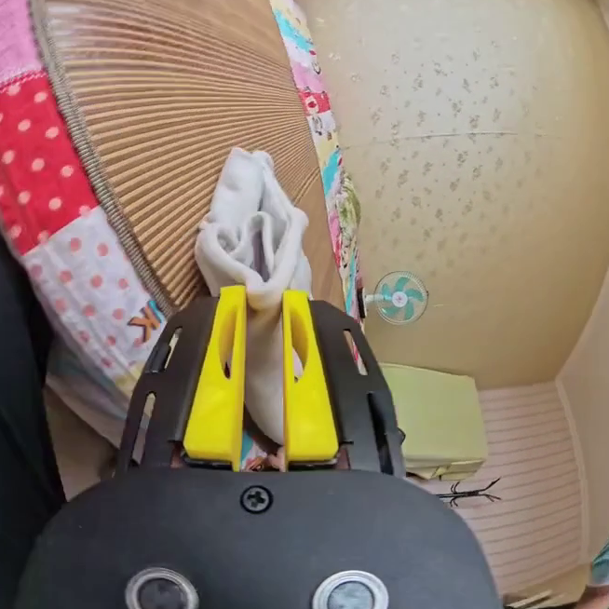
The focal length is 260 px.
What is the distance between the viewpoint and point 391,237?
1618mm

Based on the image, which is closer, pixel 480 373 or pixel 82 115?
pixel 82 115

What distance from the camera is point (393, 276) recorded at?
1628 millimetres

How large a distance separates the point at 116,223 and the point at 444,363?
98.74 inches

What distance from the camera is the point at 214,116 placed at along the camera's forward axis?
0.812ft

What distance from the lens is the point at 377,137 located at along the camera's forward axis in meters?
1.264

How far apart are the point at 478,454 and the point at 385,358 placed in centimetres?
116.0

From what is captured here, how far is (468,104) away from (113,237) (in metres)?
1.707

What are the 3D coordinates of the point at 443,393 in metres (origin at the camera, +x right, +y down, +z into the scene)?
(1.226, 0.769, 2.080)

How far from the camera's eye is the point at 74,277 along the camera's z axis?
12.0cm

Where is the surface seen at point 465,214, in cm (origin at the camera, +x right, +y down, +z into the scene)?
(99.6, -53.1, 140.7)

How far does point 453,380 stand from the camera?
2.160 metres

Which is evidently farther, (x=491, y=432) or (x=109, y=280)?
(x=491, y=432)

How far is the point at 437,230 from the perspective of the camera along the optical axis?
59.60 inches

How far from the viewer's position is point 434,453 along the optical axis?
5.703ft

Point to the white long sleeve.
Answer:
(253, 235)

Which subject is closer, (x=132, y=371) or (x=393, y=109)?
(x=132, y=371)

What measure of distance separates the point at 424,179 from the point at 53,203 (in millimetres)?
1645
